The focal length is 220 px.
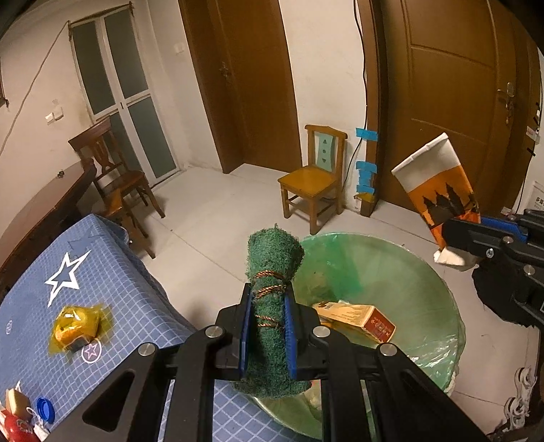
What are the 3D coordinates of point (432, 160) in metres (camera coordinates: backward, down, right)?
(-0.098, -0.036, 0.090)

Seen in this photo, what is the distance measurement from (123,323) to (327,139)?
1176 mm

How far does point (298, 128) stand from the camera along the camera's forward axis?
4.079 ft

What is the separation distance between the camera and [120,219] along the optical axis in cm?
114.5

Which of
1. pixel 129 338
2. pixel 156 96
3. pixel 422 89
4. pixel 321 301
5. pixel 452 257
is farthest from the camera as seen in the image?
pixel 156 96

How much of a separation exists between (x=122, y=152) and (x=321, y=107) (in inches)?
73.54

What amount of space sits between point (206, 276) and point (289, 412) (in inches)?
42.33

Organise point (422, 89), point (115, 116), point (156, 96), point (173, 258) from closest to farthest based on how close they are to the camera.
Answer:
point (422, 89), point (173, 258), point (115, 116), point (156, 96)

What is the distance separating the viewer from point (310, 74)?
96.9cm

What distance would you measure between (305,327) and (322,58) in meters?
1.19

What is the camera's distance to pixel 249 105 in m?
1.60

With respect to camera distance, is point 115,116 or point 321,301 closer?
point 321,301

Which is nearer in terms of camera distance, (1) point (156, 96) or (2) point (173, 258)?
(2) point (173, 258)

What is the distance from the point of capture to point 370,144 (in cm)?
100.1

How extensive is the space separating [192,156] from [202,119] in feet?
1.93

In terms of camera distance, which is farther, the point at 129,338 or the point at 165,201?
the point at 165,201

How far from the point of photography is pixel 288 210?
1361 millimetres

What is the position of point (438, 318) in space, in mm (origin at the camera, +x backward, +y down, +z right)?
(-174, 104, 185)

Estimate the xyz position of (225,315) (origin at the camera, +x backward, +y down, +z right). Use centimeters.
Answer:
(-9.1, 4.2, -2.1)

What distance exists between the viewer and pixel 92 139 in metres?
1.26

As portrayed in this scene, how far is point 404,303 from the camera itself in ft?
0.77

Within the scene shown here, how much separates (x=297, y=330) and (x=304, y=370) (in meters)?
0.02

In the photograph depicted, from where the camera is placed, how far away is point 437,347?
0.15 metres
